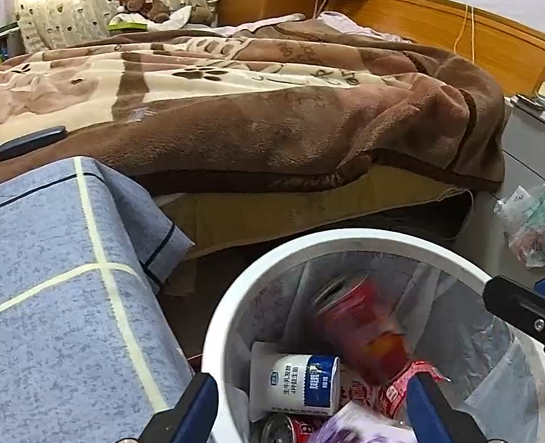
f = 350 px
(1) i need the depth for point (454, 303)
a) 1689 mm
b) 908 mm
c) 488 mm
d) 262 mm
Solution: d
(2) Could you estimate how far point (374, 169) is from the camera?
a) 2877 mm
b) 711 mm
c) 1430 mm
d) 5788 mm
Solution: b
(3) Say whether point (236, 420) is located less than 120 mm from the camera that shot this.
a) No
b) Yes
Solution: a
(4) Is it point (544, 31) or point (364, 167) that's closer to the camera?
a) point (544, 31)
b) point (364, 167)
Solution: b
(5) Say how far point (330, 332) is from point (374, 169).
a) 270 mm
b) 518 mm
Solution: b
